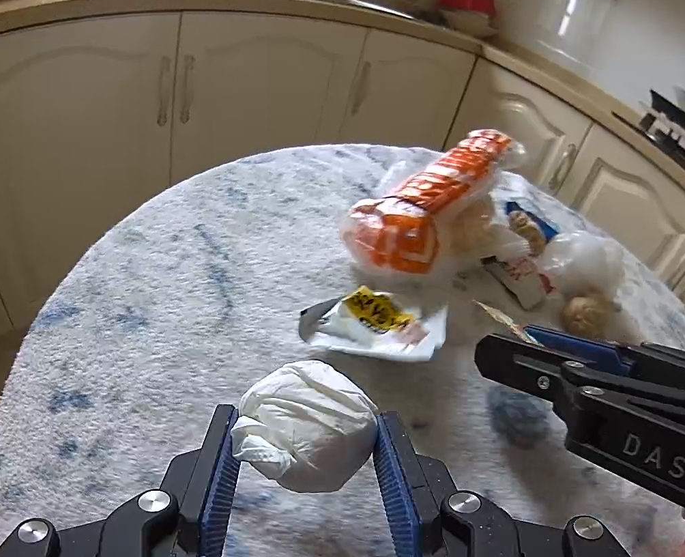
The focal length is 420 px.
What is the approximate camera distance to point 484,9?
1.469m

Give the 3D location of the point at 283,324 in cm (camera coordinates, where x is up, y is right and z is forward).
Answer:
(-2.2, -2.8, 20.5)

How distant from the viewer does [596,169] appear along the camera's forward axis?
942 mm

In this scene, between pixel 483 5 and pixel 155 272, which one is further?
pixel 483 5

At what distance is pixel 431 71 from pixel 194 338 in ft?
3.621

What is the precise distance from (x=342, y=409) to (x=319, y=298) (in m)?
0.112

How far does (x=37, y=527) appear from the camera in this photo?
0.057 meters

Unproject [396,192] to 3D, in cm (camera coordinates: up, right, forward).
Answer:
(5.1, 3.2, 25.0)

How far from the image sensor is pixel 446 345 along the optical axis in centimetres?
22.2

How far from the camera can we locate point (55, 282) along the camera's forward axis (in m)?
0.814

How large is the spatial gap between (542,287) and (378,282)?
116 mm

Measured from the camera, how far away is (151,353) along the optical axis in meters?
0.171

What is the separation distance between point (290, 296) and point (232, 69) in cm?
71.2

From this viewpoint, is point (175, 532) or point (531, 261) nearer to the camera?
point (175, 532)

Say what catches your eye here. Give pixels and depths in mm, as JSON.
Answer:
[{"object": "crumpled white tissue ball", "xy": [307, 437], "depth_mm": 109}]

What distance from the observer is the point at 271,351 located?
0.190 metres

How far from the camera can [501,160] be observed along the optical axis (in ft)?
0.909

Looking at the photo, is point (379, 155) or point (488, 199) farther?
point (379, 155)
